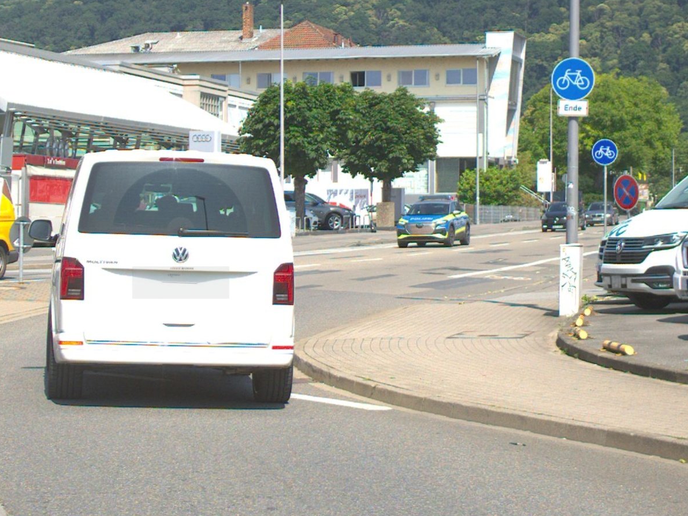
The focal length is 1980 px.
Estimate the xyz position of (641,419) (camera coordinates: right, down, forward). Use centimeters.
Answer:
(209, 113, 1402)

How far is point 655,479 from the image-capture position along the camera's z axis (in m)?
11.6

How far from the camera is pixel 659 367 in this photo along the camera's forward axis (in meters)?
16.8

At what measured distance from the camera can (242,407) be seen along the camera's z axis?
1529 cm

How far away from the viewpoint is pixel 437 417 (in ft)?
49.4

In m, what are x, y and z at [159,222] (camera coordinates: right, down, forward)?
(-1.35, -0.26, 14.48)

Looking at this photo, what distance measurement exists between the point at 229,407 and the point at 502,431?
2293 millimetres

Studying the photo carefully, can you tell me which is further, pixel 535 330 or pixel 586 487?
pixel 535 330

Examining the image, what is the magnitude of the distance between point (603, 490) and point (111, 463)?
2826 millimetres

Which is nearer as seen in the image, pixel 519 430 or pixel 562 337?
pixel 519 430

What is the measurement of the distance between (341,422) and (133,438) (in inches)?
77.5

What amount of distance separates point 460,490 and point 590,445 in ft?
8.74

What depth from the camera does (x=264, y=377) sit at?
585 inches

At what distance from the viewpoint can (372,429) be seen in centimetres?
1394

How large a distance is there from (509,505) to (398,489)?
78 cm

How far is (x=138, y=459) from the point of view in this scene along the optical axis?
11.6m

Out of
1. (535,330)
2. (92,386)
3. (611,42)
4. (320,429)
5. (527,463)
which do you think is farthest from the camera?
(611,42)

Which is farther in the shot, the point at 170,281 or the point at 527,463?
the point at 170,281

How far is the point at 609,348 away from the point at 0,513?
35.4ft

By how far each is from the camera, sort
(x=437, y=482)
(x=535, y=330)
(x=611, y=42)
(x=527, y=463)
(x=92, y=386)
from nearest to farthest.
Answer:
(x=437, y=482)
(x=527, y=463)
(x=92, y=386)
(x=535, y=330)
(x=611, y=42)

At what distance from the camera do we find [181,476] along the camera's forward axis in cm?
1100

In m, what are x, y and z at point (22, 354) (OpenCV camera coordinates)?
(-3.36, 1.00, 20.55)

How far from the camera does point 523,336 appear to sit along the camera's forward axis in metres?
23.1
